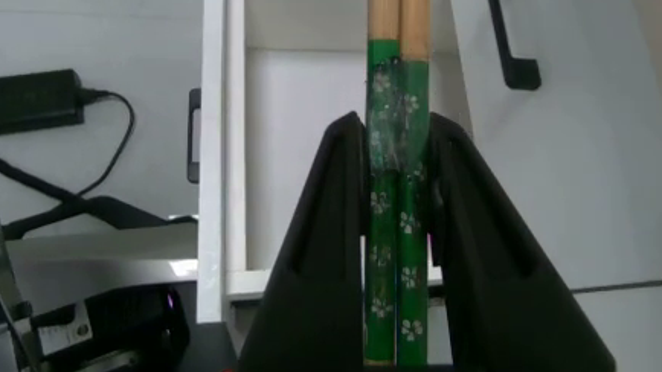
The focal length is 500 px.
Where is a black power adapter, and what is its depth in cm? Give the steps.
Pixel: (29, 102)
Edge pixels: (24, 75), (31, 130)
Size in the image = √((31 - 24)² + (130 - 75)²) = 55 px
Physical size ≈ 10.2 cm
Depth = focal length · physical size / size in the image = 500 · 10.2 / 55 = 92.7 cm
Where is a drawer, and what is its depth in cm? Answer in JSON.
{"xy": [574, 137], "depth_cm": 31.4}
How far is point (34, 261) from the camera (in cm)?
62.4
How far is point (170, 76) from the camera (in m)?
0.964
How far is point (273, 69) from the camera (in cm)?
62.5
